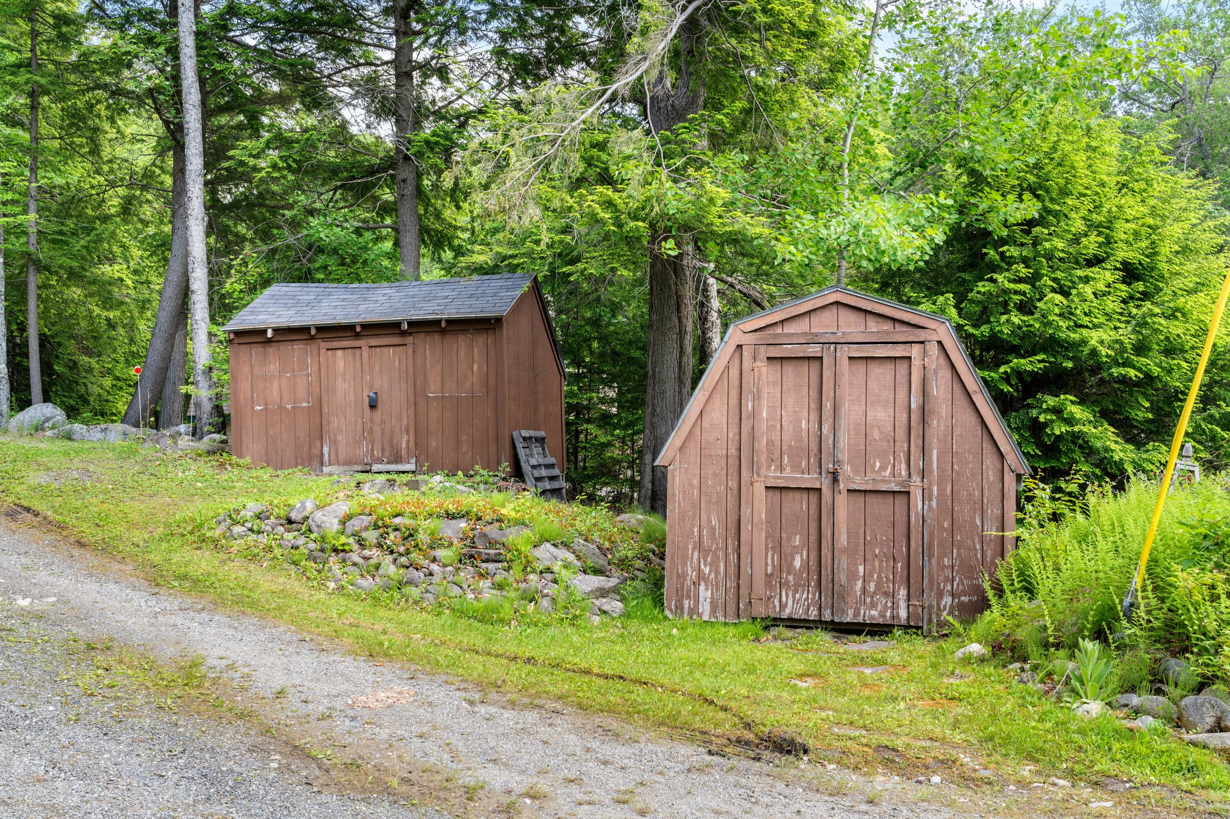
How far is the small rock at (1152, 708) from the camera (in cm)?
611.7
